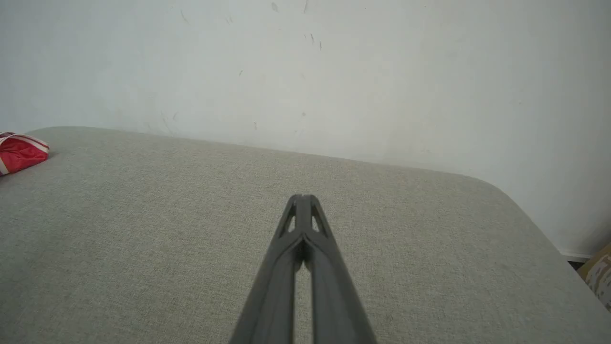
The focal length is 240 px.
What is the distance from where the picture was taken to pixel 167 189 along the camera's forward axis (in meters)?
0.340

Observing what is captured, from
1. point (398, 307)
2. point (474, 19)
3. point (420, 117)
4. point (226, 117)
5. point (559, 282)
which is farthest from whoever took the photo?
point (226, 117)

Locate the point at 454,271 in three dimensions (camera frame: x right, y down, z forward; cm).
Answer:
(17.9, 11.9, 27.5)

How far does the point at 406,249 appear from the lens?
29.3 cm

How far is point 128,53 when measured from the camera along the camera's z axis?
0.563 meters

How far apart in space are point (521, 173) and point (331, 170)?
0.517m

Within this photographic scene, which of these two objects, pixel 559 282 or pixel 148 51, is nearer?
pixel 559 282

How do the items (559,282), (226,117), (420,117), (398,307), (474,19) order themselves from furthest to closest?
(226,117)
(420,117)
(474,19)
(559,282)
(398,307)

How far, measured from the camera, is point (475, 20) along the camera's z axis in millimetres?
427

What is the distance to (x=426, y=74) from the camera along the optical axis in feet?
1.609

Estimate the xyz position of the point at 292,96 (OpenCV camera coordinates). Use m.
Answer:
(-0.026, -0.175, 0.560)

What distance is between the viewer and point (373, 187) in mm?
402

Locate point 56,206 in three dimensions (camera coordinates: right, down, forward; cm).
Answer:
(-32.4, 4.7, 29.7)

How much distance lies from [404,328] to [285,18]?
539mm

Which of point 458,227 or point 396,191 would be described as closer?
point 458,227

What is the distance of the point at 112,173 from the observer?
0.366 metres

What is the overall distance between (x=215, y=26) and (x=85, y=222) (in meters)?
0.441

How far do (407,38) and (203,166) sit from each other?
1.501 feet

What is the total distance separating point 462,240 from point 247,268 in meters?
0.286

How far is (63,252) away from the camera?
247 millimetres

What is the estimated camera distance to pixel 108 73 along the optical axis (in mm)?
601

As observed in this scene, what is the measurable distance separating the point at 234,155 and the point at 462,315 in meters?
0.408

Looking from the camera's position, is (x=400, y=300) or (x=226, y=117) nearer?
(x=400, y=300)
